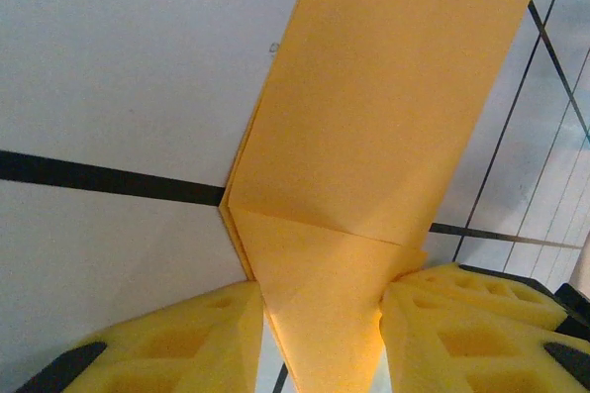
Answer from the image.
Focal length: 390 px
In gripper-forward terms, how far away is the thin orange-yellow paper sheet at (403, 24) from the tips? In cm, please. 4 cm
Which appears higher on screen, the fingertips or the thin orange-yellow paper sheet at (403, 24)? the thin orange-yellow paper sheet at (403, 24)
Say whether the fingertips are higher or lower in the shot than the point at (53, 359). higher
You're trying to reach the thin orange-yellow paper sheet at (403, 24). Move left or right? right
